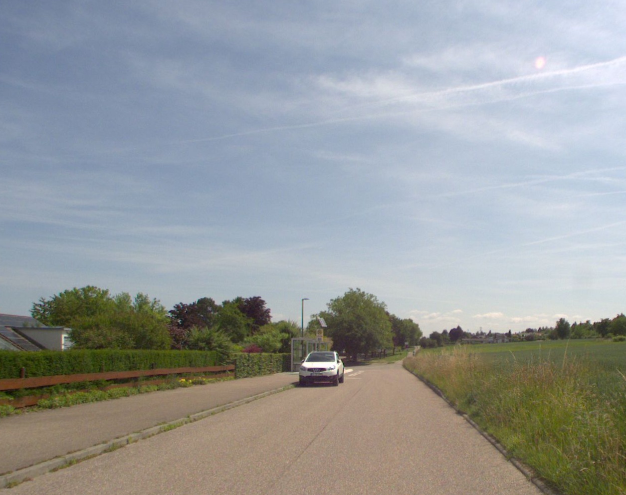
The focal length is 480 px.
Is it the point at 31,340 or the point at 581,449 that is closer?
the point at 581,449

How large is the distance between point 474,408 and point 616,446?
6.06 m

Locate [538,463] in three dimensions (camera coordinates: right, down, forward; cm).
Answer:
(261, 242, 493)

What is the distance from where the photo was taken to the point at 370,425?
30.6ft

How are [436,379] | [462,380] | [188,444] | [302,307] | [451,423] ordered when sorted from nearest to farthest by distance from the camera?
[188,444] → [451,423] → [462,380] → [436,379] → [302,307]

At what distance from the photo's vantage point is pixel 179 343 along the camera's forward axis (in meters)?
23.1

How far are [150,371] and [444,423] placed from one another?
11203mm

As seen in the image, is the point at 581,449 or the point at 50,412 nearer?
the point at 581,449

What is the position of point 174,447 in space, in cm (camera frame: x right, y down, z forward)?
(-220, 318, 778)

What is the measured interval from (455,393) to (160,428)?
24.0 feet

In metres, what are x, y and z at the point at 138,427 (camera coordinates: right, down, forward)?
(-3.20, 3.33, 9.15)

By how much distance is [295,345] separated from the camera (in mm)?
41683

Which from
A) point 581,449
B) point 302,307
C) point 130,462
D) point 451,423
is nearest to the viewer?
point 581,449

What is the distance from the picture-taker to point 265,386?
781 inches

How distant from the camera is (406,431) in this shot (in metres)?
8.42

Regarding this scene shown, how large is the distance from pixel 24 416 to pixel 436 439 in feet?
28.0

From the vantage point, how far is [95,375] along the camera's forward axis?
13841mm

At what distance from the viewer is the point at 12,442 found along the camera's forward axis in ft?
25.5

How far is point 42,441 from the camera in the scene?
7.89 meters

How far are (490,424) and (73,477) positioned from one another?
20.1ft

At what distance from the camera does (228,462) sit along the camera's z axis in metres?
6.49

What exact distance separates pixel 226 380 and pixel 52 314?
73332 millimetres

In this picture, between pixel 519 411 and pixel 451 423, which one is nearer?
pixel 519 411
